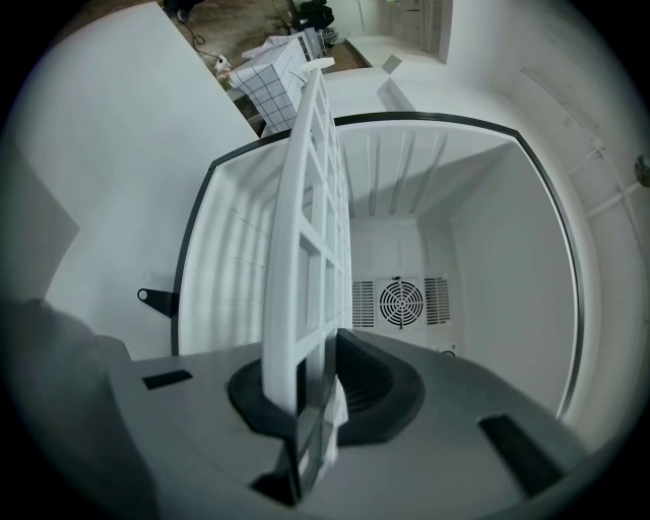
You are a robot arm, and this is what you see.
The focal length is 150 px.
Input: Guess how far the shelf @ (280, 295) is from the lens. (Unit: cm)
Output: I'd say 5.0 cm.
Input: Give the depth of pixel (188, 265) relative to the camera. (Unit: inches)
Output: Depth: 5.6 in.
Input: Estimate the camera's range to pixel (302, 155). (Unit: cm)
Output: It's 6.5 cm away.
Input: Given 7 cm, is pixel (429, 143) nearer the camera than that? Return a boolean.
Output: False
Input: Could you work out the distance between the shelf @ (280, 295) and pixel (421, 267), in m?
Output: Looks like 0.294 m.
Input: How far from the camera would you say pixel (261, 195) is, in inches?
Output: Close to 8.6 in.
